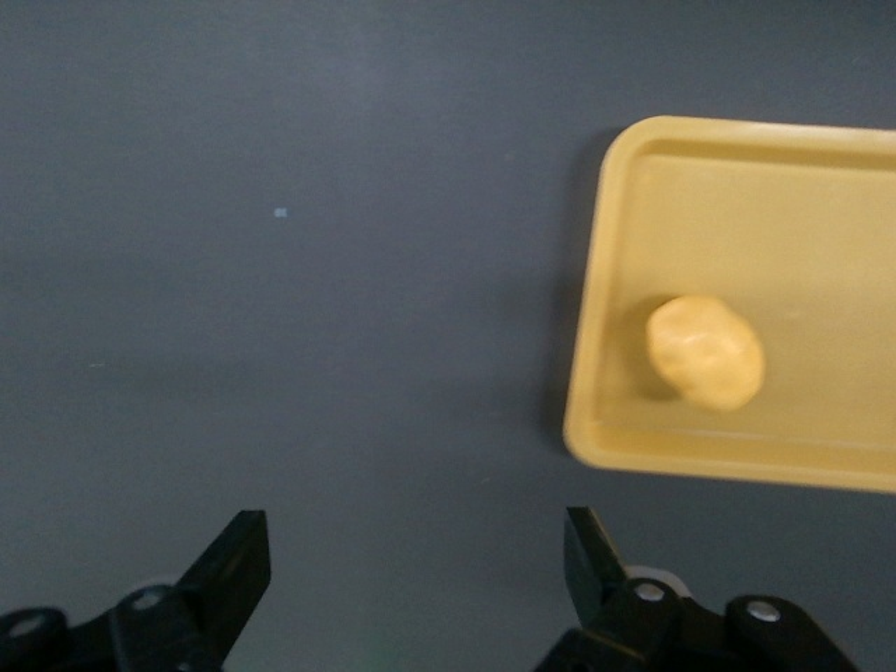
- Would you say the yellow-tan potato is left or right of the gripper?
- Right for the yellow-tan potato.
- Tell me whether the jaws would still fall short of the yellow-tan potato once pushed 100 mm along their axis.
- Yes
